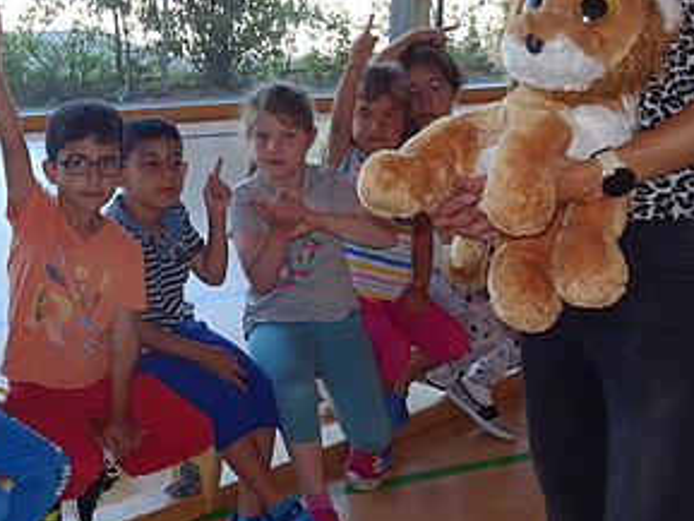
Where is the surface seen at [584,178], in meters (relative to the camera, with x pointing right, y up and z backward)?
(0.22, 0.08, -1.21)

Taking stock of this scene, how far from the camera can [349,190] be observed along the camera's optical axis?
254 cm

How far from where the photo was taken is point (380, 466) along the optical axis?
2.66 metres

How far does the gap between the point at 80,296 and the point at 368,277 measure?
86 centimetres

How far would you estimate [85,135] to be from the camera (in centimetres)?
211

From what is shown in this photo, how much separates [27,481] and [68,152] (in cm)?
57

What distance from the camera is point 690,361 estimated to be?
1.23m

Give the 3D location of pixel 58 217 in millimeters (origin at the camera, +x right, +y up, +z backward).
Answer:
(-501, 75, -2142)

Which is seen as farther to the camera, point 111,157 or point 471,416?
point 471,416

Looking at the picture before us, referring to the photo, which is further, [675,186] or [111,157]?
[111,157]

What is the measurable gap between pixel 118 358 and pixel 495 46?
1.04m

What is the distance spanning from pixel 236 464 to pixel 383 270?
696mm

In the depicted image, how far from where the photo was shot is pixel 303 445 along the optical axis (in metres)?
2.39

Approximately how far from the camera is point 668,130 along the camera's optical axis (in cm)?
118

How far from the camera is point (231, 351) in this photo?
239 cm

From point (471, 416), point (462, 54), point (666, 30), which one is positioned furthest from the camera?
point (462, 54)

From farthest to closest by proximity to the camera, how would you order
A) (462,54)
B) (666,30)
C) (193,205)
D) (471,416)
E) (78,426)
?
(462,54) → (193,205) → (471,416) → (78,426) → (666,30)

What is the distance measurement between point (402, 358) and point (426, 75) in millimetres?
652

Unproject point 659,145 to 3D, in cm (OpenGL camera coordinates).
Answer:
(27, 10, -117)

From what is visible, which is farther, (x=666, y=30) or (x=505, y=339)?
(x=505, y=339)

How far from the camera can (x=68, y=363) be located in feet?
7.13

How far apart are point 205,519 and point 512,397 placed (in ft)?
3.45

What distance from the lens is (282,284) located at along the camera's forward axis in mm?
2523
